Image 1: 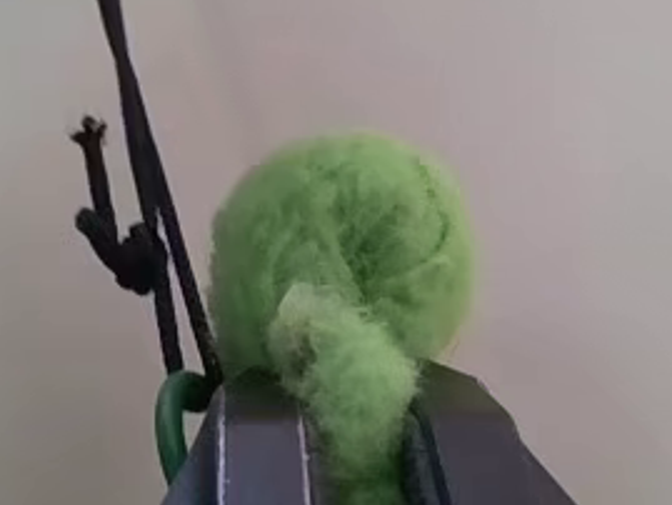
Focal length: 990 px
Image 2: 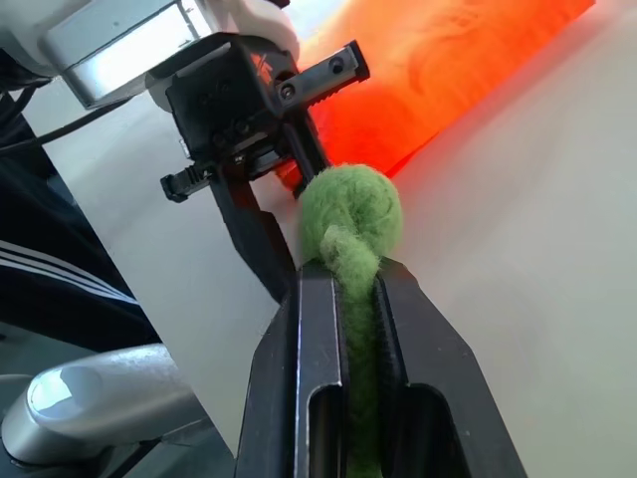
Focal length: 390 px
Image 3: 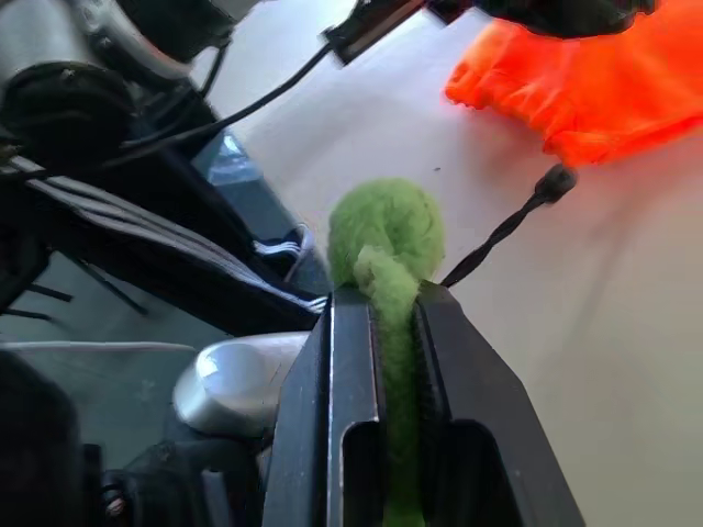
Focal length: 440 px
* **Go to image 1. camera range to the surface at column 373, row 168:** 0.10 m
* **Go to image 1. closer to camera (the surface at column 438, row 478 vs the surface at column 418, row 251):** The surface at column 438, row 478
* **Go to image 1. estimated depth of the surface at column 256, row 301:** 0.09 m
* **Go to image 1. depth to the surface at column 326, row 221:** 0.09 m
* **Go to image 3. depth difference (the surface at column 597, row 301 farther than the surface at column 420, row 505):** 0.08 m
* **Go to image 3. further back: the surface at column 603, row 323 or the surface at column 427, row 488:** The surface at column 603, row 323
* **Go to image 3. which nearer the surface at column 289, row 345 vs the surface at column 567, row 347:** The surface at column 567, row 347
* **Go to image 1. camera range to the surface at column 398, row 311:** 0.09 m
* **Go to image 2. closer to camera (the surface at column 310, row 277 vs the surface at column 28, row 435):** The surface at column 310, row 277
